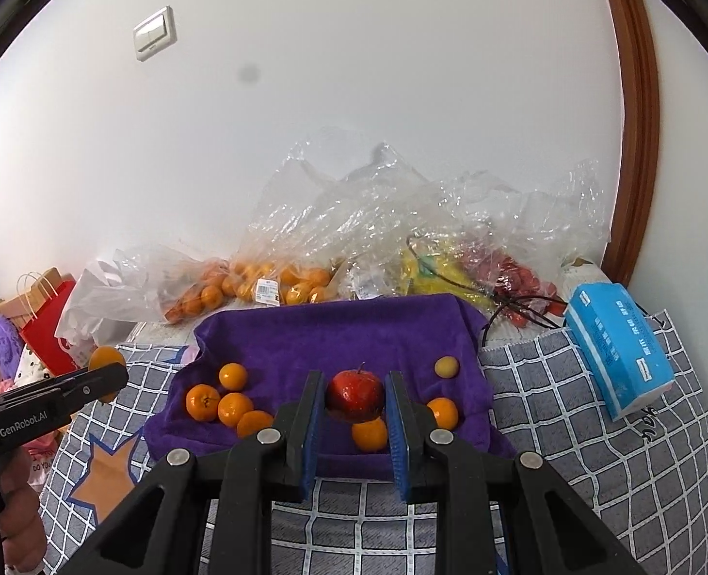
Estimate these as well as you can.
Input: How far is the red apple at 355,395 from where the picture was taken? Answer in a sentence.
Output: The estimated depth of the red apple at 355,395 from the camera is 0.109 metres.
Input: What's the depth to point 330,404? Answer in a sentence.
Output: From where the picture was taken, point 330,404 is about 0.112 metres away.
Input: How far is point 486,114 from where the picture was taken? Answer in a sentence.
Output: The camera is separated from point 486,114 by 0.354 metres.
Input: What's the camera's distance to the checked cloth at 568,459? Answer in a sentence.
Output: The camera is separated from the checked cloth at 568,459 by 0.190 metres.
